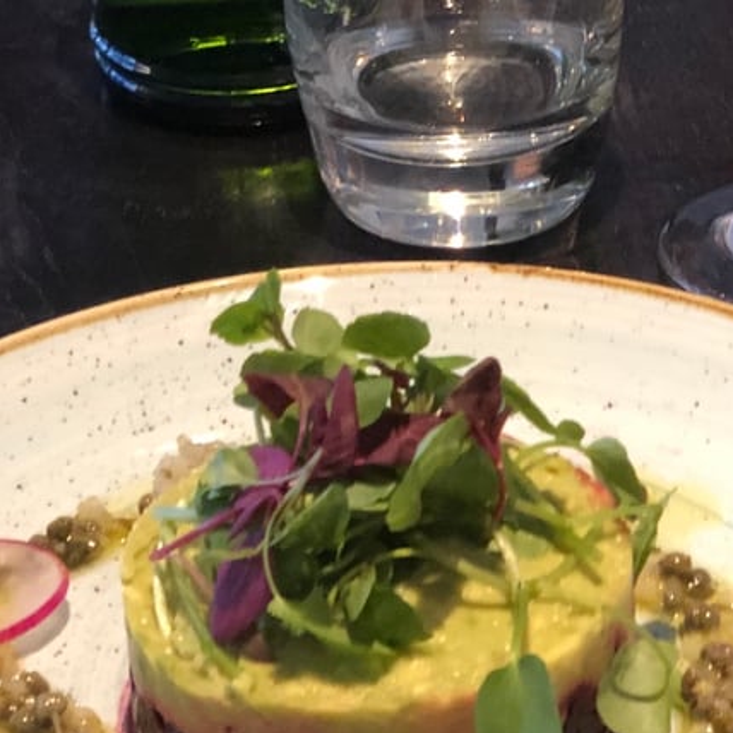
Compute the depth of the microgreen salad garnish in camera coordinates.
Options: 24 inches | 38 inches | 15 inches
15 inches
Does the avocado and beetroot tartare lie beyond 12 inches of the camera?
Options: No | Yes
Yes
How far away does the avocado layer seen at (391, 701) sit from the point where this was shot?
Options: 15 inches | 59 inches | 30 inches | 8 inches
15 inches
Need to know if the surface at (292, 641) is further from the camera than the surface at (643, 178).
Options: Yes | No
No
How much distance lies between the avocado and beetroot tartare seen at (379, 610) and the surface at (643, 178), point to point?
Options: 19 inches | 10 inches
10 inches
